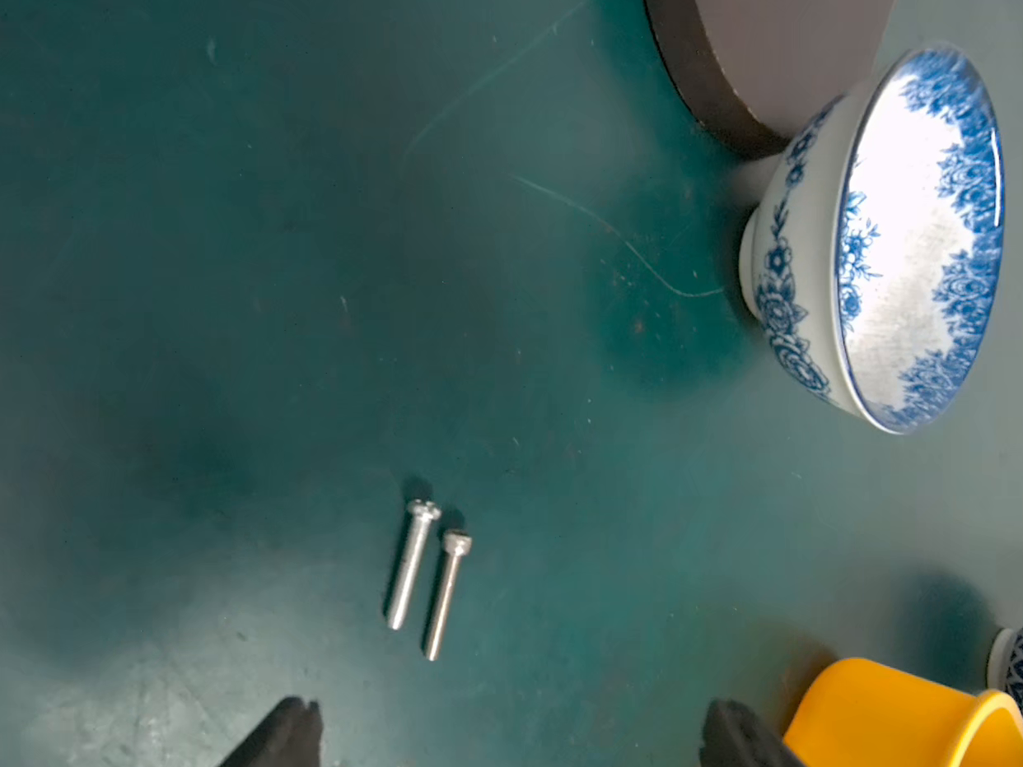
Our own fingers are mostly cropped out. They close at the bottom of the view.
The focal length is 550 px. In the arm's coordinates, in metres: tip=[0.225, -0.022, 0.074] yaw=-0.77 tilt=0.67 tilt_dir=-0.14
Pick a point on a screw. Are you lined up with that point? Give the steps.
Screw: pixel (419, 510)
Where the gripper would land if it went straight down: (389, 605)
Error right in the image ≈ 0.009 m
Error up in the image ≈ 0.022 m
Image right, in the arm's axes = (cos(yaw), sin(yaw)) = (cos(-0.77), sin(-0.77)) = (0.718, -0.696)
Image up, in the arm's axes = (-sin(yaw), cos(yaw)) = (0.696, 0.718)
Move = error right × image right + error up × image up = 0.009 × (0.718, -0.696) + 0.022 × (0.696, 0.718) = (0.022, 0.010) m
Target = tip + move = (0.225, -0.022) + (0.022, 0.010) = (0.247, -0.012) m
Distance to move = √(0.022² + 0.010²) = 0.024 m
Lined up (within 0.02 m)? 0.024 ≥ 0.02, so no
